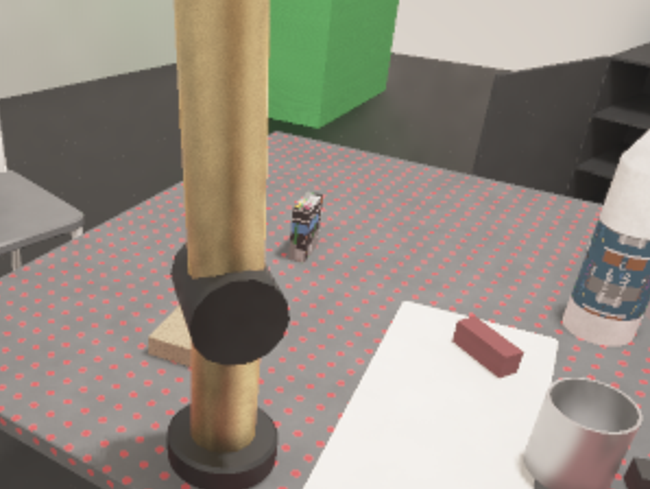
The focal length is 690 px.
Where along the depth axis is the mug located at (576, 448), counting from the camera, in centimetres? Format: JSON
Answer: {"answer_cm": 70}
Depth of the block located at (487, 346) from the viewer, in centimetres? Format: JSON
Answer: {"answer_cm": 90}
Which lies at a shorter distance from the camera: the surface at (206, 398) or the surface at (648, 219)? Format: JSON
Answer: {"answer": "surface at (206, 398)"}
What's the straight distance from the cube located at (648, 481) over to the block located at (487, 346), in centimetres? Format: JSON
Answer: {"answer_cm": 24}
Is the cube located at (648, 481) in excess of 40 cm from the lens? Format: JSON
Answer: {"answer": true}
